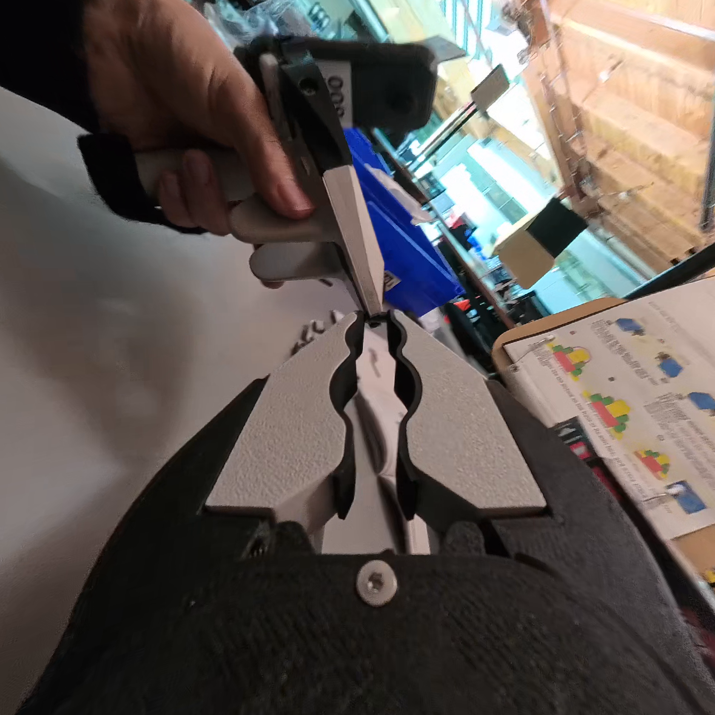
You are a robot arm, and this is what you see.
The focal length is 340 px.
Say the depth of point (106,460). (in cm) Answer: 15.4 cm from the camera.
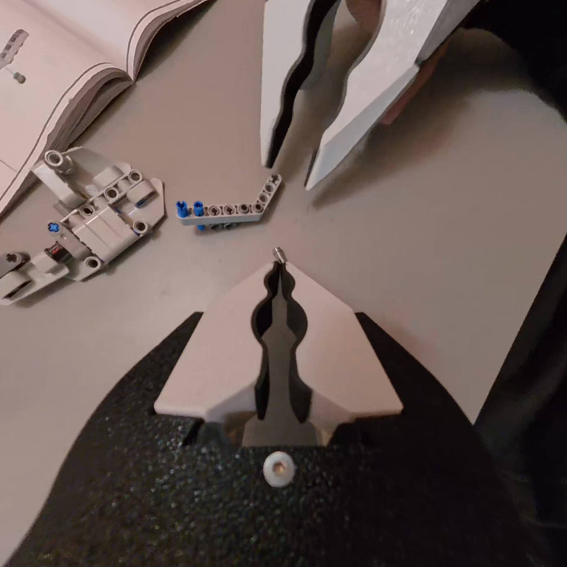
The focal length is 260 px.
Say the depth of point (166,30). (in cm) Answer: 18.1 cm from the camera.
